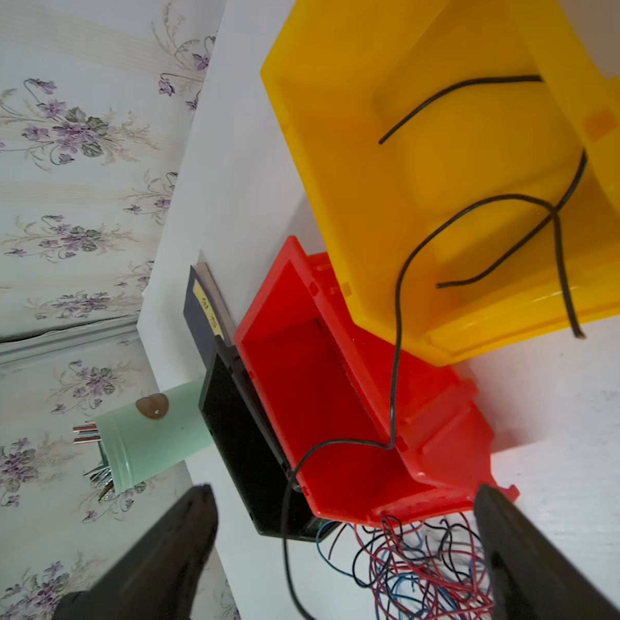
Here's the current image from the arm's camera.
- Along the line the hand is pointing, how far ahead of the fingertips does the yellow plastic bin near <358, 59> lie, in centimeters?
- 17.3 cm
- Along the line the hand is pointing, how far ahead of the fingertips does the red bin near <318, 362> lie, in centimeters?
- 19.0 cm
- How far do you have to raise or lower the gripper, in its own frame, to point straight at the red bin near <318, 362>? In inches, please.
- down: 3.5 in
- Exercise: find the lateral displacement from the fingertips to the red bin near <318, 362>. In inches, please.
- left: 0.7 in
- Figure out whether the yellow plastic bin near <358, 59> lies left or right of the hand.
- right
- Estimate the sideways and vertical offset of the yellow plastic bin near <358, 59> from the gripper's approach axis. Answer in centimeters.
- right: 1.0 cm, up: 11.8 cm
